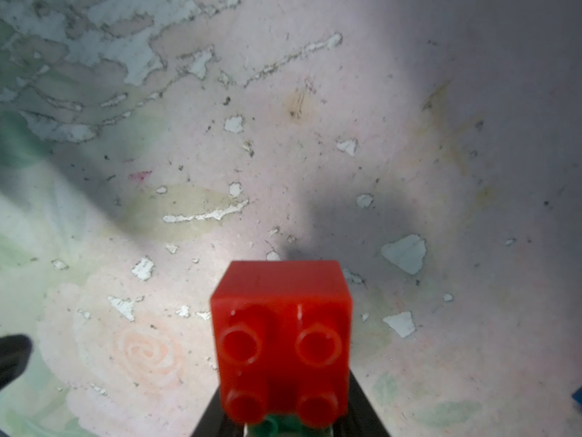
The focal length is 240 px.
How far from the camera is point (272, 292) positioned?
61 millimetres

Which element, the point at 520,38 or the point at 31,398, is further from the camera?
the point at 31,398

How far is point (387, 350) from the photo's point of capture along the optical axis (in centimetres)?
13.0

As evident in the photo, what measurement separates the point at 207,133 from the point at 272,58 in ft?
0.13

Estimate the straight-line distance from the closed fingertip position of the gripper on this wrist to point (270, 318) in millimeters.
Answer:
46

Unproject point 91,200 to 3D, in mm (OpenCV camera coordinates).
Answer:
(-92, -8, 110)

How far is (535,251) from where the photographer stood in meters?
0.12

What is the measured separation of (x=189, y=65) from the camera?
9.9 centimetres

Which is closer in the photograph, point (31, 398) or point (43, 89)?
point (43, 89)

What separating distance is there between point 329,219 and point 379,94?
53mm

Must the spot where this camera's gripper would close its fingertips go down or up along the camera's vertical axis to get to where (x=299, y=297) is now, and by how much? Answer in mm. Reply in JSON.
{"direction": "up", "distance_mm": 35}

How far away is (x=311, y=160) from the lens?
0.354 feet

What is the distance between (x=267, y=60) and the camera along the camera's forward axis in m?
0.10

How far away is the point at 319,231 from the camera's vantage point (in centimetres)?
11.5

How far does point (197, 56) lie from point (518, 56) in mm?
127

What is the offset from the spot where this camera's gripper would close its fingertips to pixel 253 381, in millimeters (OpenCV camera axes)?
(-6, -15, -34)

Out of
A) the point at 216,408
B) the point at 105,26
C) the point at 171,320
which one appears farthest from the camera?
the point at 171,320

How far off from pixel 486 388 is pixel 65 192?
23.3 cm

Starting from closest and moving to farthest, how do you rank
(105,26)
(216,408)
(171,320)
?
(216,408), (105,26), (171,320)

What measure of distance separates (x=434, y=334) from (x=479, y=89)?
0.351 feet

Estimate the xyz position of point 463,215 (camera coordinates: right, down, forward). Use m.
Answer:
(0.078, -0.001, 0.115)

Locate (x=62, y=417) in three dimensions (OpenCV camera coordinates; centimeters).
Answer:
(-13.5, 10.9, 13.6)

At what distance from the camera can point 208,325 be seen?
0.409 feet

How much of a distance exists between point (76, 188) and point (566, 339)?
0.819 feet

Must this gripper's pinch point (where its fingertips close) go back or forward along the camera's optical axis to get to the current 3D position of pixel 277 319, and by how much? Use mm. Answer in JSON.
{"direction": "back", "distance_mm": 35}

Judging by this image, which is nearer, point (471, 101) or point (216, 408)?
point (216, 408)

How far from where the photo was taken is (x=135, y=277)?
0.388 ft
